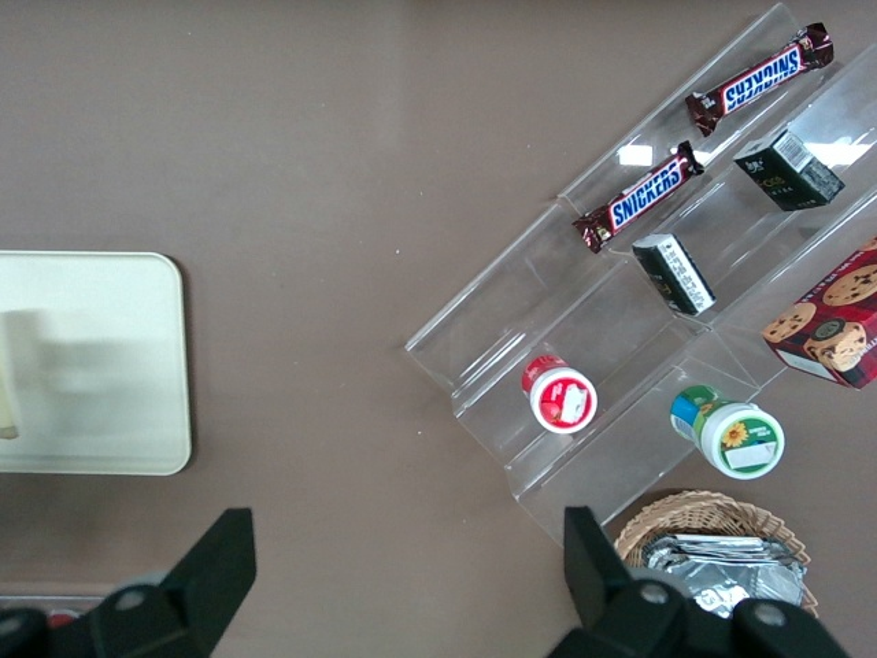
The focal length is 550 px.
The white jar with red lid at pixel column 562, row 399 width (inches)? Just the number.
1.8
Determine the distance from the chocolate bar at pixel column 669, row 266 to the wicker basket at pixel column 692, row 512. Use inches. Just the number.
12.8
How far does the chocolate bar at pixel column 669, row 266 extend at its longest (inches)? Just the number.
3.1
